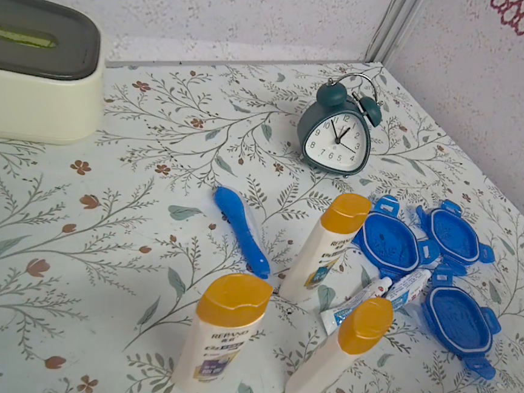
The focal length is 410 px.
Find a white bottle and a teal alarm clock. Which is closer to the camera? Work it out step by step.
White bottle: pixel (343, 218), depth: about 31.4 cm
Teal alarm clock: pixel (335, 122), depth: about 47.1 cm
Compare the depths: 31.4 < 47.1
Answer: white bottle
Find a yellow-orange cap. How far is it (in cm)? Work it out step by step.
Pixel: (234, 301)
Endpoints: (207, 289), (263, 312)
Span in the image = sqrt((263 - 207)^2 + (312 - 289)^2) = 61 px
True span: about 3.4 cm
Distance = focal length * true span / span in the image = 410 * 3.4 / 61 = 22.9 cm
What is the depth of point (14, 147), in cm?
35.4
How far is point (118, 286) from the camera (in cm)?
32.4
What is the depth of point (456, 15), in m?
0.713
